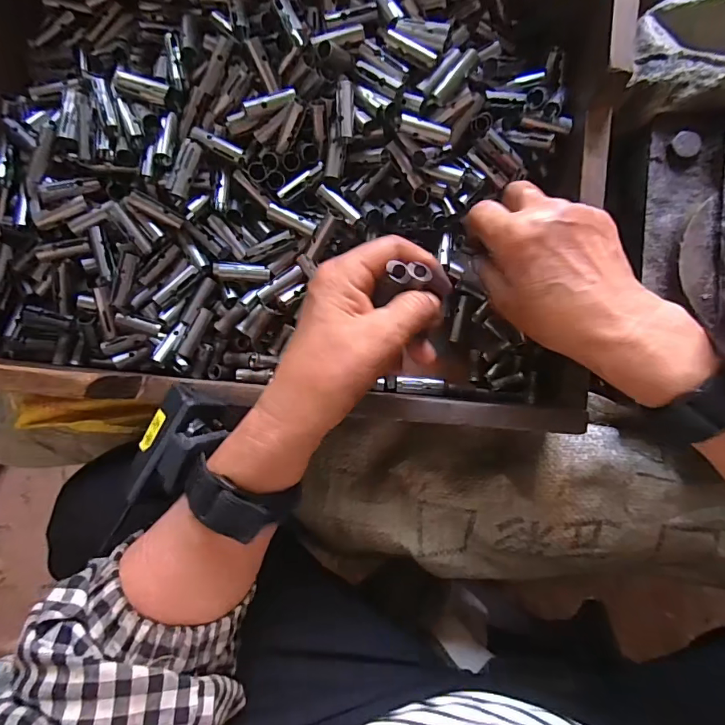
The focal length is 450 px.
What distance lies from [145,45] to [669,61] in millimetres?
366

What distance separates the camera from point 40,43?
0.346 metres

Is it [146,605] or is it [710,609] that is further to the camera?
[710,609]

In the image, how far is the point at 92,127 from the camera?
301 millimetres

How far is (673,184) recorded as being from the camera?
321mm

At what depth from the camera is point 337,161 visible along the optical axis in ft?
1.022

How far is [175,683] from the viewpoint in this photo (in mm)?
241

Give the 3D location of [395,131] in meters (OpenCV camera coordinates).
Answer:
(0.023, -0.160, 0.312)

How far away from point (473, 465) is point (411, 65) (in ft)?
0.949

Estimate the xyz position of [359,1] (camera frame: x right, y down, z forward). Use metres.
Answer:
(-0.002, -0.244, 0.302)

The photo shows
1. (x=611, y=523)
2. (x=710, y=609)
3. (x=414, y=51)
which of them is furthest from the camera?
(x=710, y=609)

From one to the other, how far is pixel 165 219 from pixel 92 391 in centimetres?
12.6

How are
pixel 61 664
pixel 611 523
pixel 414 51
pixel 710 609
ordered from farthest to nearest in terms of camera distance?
pixel 710 609
pixel 611 523
pixel 414 51
pixel 61 664

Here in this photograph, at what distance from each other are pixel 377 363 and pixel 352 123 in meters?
0.174

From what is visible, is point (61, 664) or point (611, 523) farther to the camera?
point (611, 523)

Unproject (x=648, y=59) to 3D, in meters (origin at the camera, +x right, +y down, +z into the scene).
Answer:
(0.203, -0.215, 0.318)

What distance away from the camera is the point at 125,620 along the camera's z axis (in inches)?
9.42

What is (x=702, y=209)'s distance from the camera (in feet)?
1.010

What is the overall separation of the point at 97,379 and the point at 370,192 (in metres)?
0.219

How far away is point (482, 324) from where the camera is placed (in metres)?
0.352

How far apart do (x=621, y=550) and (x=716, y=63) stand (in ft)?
1.139

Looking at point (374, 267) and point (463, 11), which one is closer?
point (374, 267)

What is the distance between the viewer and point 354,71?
0.309 m
